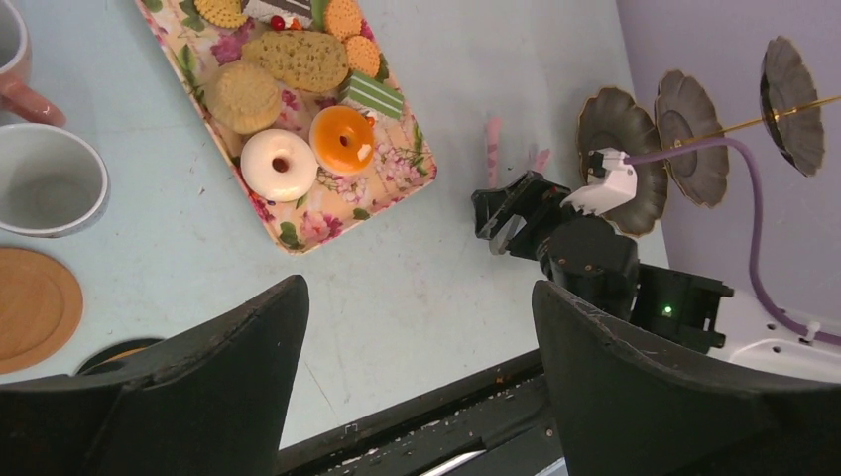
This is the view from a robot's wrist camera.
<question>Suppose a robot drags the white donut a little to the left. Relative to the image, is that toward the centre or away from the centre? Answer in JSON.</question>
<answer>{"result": "away from the centre"}</answer>
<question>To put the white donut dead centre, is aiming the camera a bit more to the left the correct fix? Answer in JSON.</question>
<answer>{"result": "yes"}</answer>
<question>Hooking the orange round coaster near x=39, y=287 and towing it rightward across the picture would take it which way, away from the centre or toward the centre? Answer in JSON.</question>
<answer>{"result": "toward the centre"}</answer>
